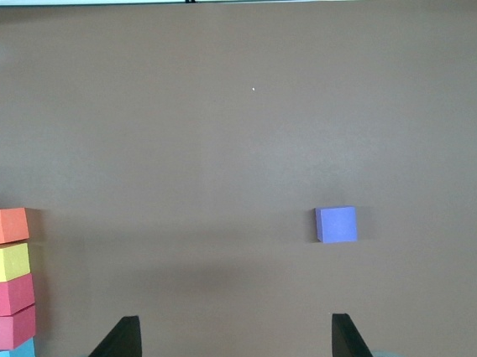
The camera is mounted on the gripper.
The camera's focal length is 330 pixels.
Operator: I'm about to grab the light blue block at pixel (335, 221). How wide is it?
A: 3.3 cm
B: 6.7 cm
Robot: B
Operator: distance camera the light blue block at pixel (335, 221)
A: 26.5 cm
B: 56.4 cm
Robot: B
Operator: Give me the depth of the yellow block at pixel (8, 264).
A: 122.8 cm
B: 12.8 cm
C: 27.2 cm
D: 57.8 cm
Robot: D
